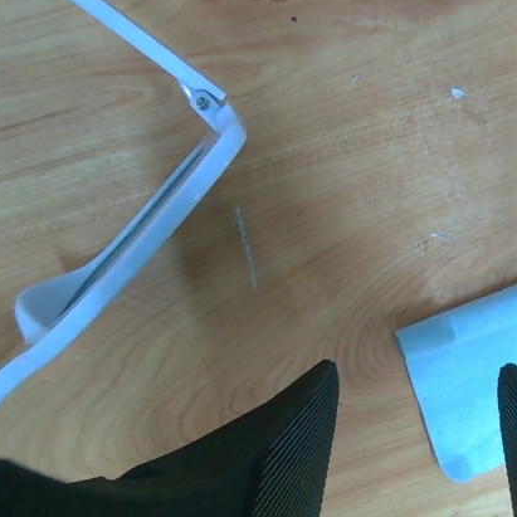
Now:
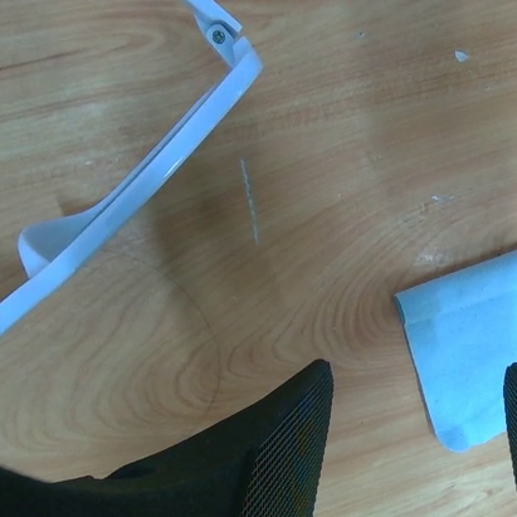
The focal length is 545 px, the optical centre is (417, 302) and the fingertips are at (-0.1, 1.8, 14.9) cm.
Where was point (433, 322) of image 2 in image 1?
[434, 357]
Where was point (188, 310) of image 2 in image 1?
[188, 354]
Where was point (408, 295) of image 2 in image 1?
[409, 332]
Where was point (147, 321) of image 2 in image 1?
[149, 365]
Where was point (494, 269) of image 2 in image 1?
[497, 303]
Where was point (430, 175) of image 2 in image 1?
[429, 213]
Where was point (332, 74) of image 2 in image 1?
[325, 119]
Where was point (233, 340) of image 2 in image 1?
[234, 381]
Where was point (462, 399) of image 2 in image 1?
[466, 430]
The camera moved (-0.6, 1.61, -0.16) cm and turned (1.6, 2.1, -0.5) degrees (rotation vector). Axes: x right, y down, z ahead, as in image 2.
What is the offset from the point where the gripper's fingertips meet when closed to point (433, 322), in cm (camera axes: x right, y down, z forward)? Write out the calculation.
In image 1: (434, 357)
Lens distortion: small
With the camera's turn undone = (434, 357) rotated by (-1.6, -2.1, 0.5) degrees = (413, 372)
Shift in y = 372 − 322 = 50 px
Pixels from centre = 372 − 302 = 70 px
Depth = (focal length × move down − pixels from centre × move ahead) ÷ shift = (545 × 1.61 − 70 × (-0.16)) ÷ 50 = (877.45 − (-11.2)) ÷ 50 = 888.65 ÷ 50 = 17.8 cm
Right of the camera = (x − centre x) × depth ÷ focal length = (433 − 417) × 17.8 ÷ 545 = 0.5 cm
Down from the camera = (y − centre y) × depth ÷ focal length = (322 − 302) × 17.8 ÷ 545 = 0.7 cm
Offset = (right, down, depth) − fingertips = (0.5, 0.7, 17.8) − (-0.1, 1.8, 14.9) = (0.6, -1.1, 2.9) cm
Would closing now pinch that exact spot? no
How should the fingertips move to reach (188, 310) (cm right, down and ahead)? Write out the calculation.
In image 1: (188, 354)
Lens distortion: small
With the camera's turn undone = (188, 354) rotated by (-1.6, -2.1, 0.5) degrees = (163, 368)
Shift in y = 368 − 310 = 58 px
Pixels from centre = 368 − 302 = 66 px
Depth = (focal length × move down − pixels from centre × move ahead) ÷ shift = (545 × 1.61 − 66 × (-0.16)) ÷ 58 = (877.45 − (-10.56)) ÷ 58 = 888.01 ÷ 58 = 15.3 cm
Right of the camera = (x − centre x) × depth ÷ focal length = (188 − 417) × 15.3 ÷ 545 = -6.4 cm
Down from the camera = (y − centre y) × depth ÷ focal length = (310 − 302) × 15.3 ÷ 545 = 0.2 cm
Offset = (right, down, depth) − fingertips = (-6.4, 0.2, 15.3) − (-0.1, 1.8, 14.9) = (-6.3, -1.6, 0.4) cm
Would closing now pinch that exact spot? no
